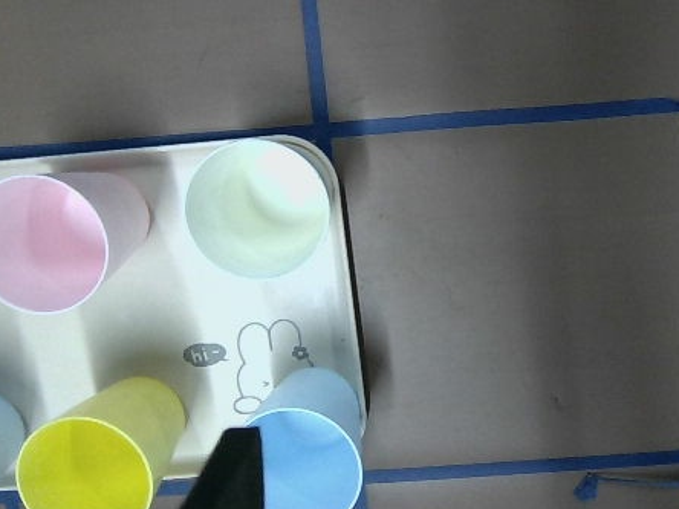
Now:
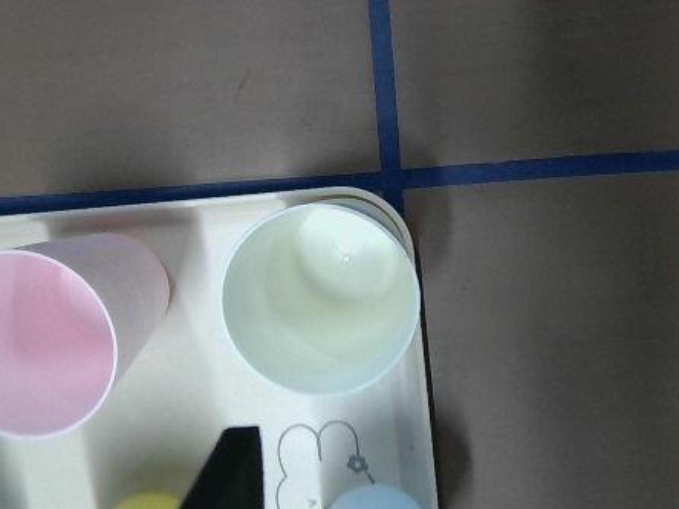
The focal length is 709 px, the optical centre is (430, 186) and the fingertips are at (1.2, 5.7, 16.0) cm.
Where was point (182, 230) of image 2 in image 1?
[158, 170]
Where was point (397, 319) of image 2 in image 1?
[326, 237]
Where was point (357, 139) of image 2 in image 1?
[293, 99]
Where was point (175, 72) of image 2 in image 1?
[149, 47]
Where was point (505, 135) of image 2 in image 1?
[409, 95]
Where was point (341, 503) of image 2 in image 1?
[287, 382]
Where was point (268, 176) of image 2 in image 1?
[224, 128]
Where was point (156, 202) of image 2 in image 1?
[137, 148]
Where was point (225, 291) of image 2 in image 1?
[187, 206]
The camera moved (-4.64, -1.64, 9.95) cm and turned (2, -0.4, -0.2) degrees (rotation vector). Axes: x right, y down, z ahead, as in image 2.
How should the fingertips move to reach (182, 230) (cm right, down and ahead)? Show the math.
Match in image 1: (158, 170)
Lens distortion: small
Without the rotation = (158, 170) rotated by (-2, 0.4, 0.2) degrees = (164, 194)
Parallax in y = 194 − 230 = -36 px
Pixels from centre = 194 − 186 = 8 px
Depth = (focal length × move down − pixels from centre × move ahead) ÷ parallax = (709 × (-1.64) − 8 × 9.95) ÷ (-36) = (-1162.76 − 79.6) ÷ (-36) = -1242.36 ÷ (-36) = 34.5 cm
Right of the camera = (x − centre x) × depth ÷ focal length = (182 − 430) × 34.5 ÷ 709 = -12.1 cm
Down from the camera = (y − centre y) × depth ÷ focal length = (230 − 186) × 34.5 ÷ 709 = 2.1 cm
From the fingertips = (right, down, depth) − fingertips = (-12.1, 2.1, 34.5) − (1.2, 5.7, 16.0) = (-13.3, -3.6, 18.5) cm
Would the fingertips close on that exact spot? no
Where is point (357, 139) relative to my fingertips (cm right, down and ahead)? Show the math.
Match in image 1: (293, 99)
Lens distortion: small
Without the rotation = (293, 99) rotated by (-2, 0.4, 0.2) degrees = (299, 124)
Parallax in x = 299 − 357 = -58 px
Pixels from centre = 299 − 430 = -131 px
Depth = (focal length × move right − pixels from centre × move ahead) ÷ parallax = (709 × (-4.64) − (-131) × 9.95) ÷ (-58) = (-3289.76 − (-1303.45)) ÷ (-58) = -1986.31 ÷ (-58) = 34.2 cm
Right of the camera = (x − centre x) × depth ÷ focal length = (357 − 430) × 34.2 ÷ 709 = -3.5 cm
Down from the camera = (y − centre y) × depth ÷ focal length = (139 − 186) × 34.2 ÷ 709 = -2.3 cm
From the fingertips = (right, down, depth) − fingertips = (-3.5, -2.3, 34.2) − (1.2, 5.7, 16.0) = (-4.7, -8.0, 18.2) cm
Would the fingertips close on that exact spot? no
